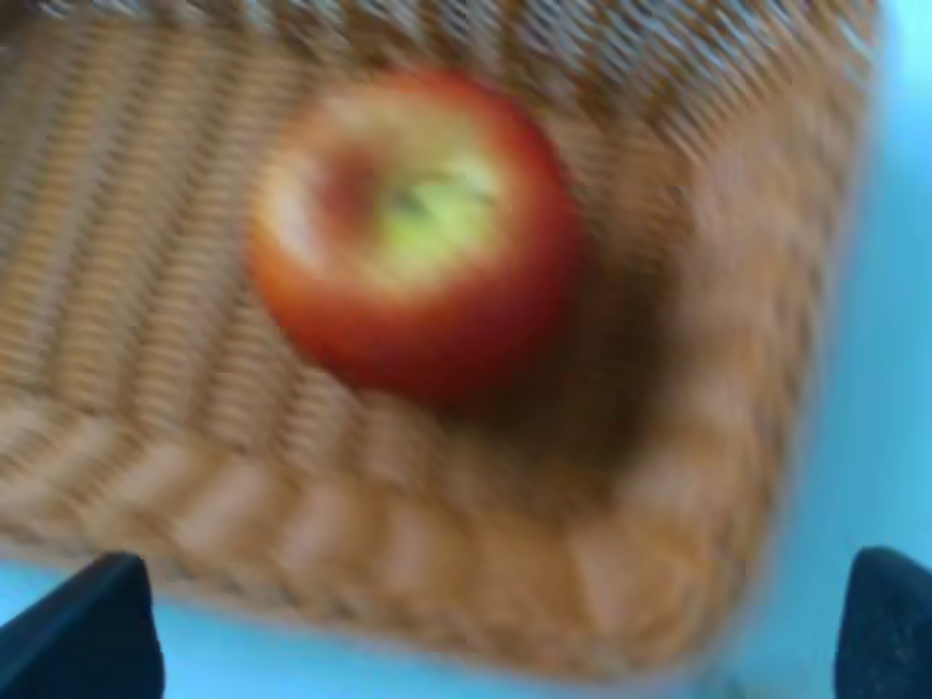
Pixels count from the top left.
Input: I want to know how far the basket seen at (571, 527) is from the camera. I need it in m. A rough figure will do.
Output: 0.25
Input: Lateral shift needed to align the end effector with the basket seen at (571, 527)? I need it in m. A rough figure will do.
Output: right 0.03
